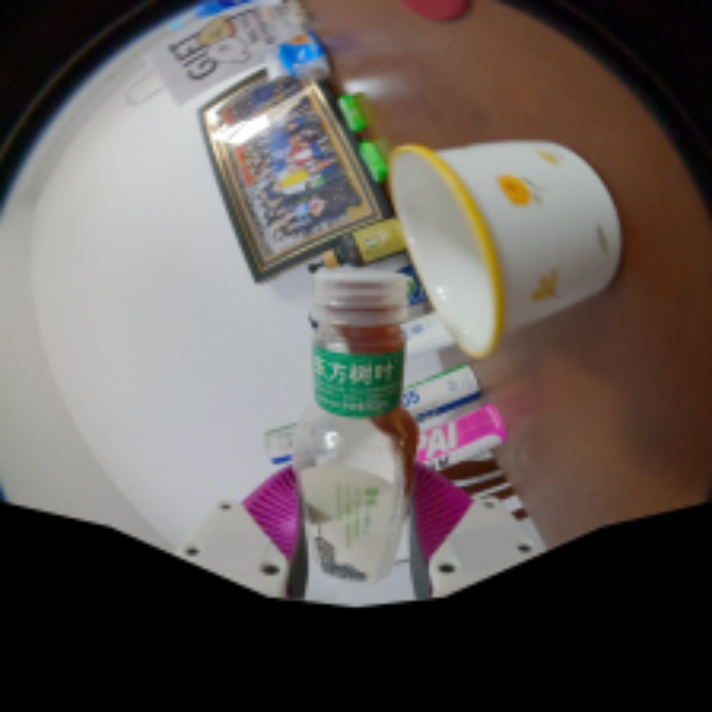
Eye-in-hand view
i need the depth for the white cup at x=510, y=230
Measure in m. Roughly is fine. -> about 0.07 m
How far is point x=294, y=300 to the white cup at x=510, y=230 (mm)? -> about 635 mm
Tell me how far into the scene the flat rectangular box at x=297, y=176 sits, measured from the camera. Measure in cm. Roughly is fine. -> about 51 cm
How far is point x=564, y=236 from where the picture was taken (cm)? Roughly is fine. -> about 7 cm
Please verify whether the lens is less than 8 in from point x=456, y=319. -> yes
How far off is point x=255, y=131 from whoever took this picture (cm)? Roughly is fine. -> about 47 cm
